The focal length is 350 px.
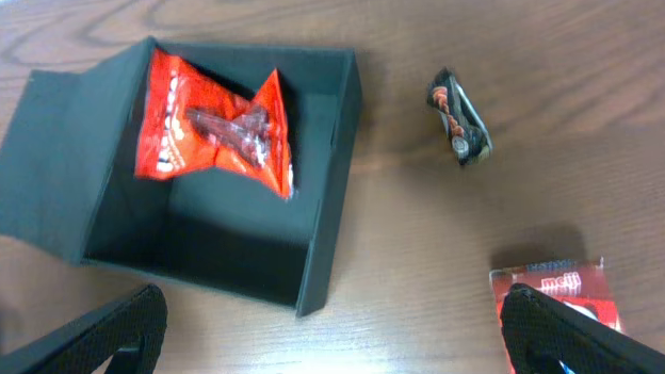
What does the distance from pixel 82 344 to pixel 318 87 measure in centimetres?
28.9

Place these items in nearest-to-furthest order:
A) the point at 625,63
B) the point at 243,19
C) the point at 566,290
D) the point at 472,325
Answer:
1. the point at 566,290
2. the point at 472,325
3. the point at 625,63
4. the point at 243,19

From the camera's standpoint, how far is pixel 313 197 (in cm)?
32.0

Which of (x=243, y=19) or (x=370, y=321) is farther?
(x=243, y=19)

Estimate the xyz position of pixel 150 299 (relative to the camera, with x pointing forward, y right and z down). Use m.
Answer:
(0.091, -0.048, 0.030)

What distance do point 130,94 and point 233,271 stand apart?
17.6 cm

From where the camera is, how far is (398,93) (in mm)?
330

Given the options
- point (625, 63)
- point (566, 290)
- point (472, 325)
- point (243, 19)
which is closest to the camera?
point (566, 290)

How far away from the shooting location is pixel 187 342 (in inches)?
12.22

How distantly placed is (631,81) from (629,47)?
3.3 centimetres

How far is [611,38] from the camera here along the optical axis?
30.5cm

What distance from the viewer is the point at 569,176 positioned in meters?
0.284

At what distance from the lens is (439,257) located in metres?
0.289

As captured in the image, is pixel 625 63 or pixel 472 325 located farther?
pixel 625 63

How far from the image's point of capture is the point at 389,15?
13.88 inches

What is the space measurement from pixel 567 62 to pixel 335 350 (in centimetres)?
32.5

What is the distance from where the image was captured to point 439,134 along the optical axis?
1.027ft

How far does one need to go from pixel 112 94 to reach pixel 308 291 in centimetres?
24.7

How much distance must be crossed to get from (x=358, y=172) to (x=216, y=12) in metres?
0.257

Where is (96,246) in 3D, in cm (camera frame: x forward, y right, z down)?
(27.1, -18.7, 4.7)

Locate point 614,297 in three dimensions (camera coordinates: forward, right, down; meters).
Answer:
(0.259, 0.213, 0.084)

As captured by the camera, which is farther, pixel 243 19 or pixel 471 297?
pixel 243 19

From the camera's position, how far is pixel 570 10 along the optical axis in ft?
1.045
